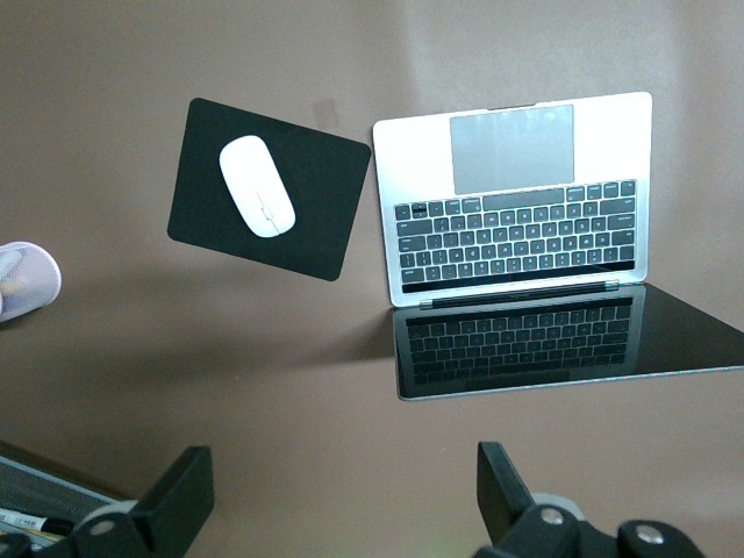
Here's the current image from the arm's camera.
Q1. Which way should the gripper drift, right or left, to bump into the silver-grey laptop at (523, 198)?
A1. Right

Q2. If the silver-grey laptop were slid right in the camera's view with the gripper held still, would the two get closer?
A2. No

